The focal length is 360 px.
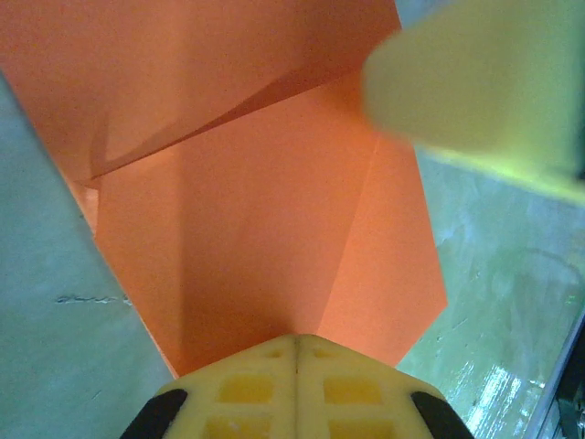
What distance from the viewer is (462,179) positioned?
14.6 centimetres

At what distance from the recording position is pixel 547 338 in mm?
233

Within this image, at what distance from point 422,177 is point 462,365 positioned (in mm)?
92

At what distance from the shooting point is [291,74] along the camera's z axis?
8.9 cm

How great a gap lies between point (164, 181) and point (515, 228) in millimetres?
182

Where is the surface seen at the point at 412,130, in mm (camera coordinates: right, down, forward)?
(23, -17, 69)

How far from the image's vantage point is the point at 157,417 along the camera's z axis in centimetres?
5.6

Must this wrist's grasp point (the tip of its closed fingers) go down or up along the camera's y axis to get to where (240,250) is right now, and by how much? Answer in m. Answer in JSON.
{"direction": "up", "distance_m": 0.023}

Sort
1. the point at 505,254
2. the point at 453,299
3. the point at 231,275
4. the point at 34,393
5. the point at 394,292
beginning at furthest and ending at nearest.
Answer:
the point at 505,254 → the point at 453,299 → the point at 394,292 → the point at 231,275 → the point at 34,393

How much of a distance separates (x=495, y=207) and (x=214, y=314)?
5.76 inches

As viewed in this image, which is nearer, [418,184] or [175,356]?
[175,356]

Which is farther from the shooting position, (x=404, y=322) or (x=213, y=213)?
(x=404, y=322)

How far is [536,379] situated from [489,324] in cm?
9.1

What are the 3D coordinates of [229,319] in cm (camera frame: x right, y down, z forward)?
(-1.4, 2.3, 8.2)

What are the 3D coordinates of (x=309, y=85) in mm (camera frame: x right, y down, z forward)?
(4, -34, 92)

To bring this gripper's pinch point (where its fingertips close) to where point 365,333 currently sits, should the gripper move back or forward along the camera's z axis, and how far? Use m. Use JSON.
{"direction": "forward", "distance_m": 0.019}

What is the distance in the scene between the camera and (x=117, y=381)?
0.069 metres

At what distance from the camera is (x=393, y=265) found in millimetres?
120

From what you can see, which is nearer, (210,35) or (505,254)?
(210,35)

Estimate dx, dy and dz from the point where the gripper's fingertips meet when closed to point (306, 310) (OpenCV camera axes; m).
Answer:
(0.003, -0.005, 0.002)

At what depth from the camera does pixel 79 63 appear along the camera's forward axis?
61mm

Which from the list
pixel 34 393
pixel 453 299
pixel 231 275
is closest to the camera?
pixel 34 393

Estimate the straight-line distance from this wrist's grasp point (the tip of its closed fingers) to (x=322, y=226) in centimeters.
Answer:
2.9

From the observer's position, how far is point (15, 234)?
5.8 cm

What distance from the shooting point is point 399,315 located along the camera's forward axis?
0.125 meters

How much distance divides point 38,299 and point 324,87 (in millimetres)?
79

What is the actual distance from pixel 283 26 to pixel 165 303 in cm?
6.9
